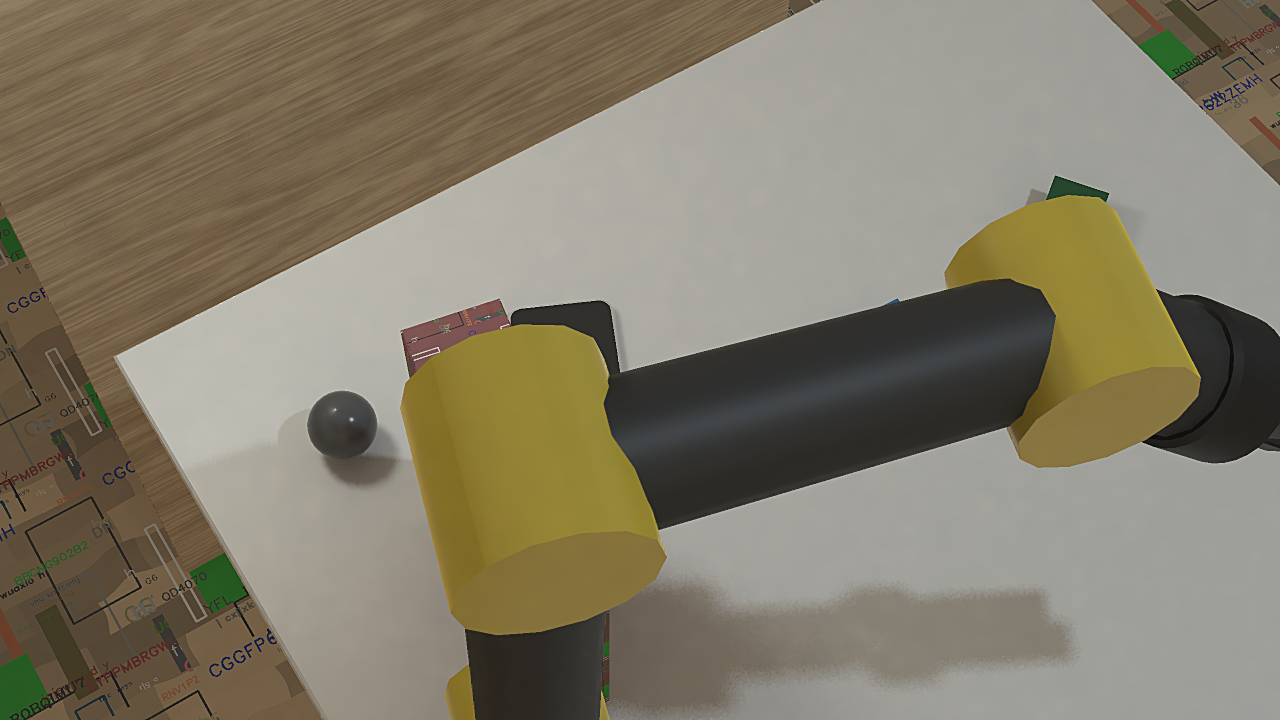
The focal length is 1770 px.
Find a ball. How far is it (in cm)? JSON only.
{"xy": [342, 425], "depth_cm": 113.4}
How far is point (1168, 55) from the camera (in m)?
2.450
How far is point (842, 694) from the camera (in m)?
1.093
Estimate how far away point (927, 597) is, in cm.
112.6
